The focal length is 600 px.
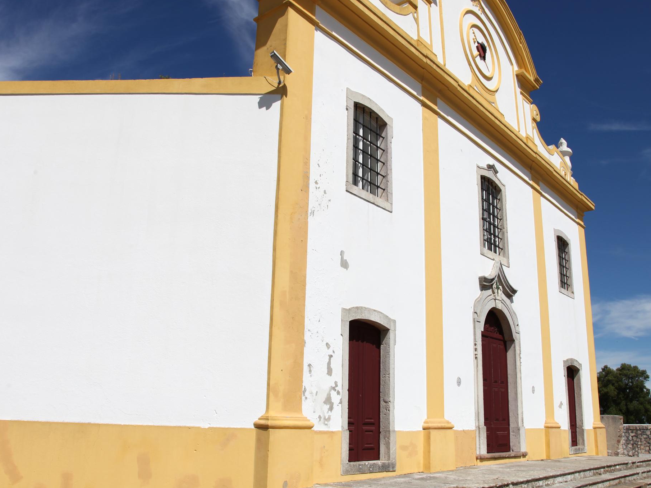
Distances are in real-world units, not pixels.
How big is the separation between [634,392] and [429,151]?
4933 cm

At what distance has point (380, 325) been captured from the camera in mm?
7488

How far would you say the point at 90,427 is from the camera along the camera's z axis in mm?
6006

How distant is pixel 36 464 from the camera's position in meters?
5.98

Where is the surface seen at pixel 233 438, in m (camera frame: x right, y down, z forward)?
(-0.87, 1.85, 5.80)

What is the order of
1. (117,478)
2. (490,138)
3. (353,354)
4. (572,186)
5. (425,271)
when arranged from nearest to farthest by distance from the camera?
1. (117,478)
2. (353,354)
3. (425,271)
4. (490,138)
5. (572,186)

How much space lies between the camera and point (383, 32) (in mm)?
8388

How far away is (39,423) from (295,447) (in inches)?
101

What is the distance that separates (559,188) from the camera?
14.2 meters

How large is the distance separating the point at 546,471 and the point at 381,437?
259 cm

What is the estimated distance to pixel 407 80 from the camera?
9.05 m

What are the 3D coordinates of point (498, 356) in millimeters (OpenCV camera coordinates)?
(3049, 1976, 10495)

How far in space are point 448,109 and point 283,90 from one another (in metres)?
4.23

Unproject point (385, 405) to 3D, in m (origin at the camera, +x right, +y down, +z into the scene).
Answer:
(0.74, 2.00, 7.46)

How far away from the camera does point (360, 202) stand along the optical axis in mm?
7512

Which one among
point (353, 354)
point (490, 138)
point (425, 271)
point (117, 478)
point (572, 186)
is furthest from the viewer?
point (572, 186)

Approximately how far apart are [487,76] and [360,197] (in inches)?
241

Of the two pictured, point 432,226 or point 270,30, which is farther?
point 432,226

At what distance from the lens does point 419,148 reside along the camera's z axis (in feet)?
29.6

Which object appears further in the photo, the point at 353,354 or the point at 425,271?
the point at 425,271

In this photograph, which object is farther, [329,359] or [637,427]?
[637,427]

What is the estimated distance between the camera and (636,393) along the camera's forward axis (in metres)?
49.8

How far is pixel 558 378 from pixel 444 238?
5293 mm
